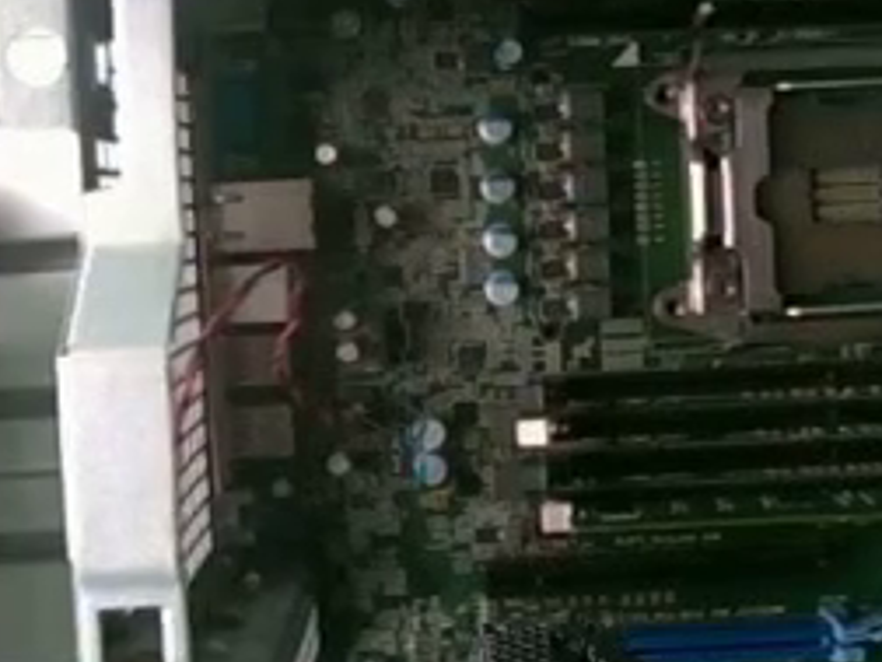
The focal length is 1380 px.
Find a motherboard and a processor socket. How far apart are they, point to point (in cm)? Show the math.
Motherboard: pixel (820, 309), depth ≈ 35.9 cm
Processor socket: pixel (852, 169), depth ≈ 36.0 cm
Gap across the image ≈ 3.8 cm
Depth gap = 36.0 - 35.9 = 0.1 cm
Straight-line distance = √(gap across the image² + depth gap²) = √(3.8² + 0.1²) = 3.8 cm
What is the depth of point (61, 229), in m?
0.376
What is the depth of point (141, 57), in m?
0.223
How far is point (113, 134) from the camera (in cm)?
22.4
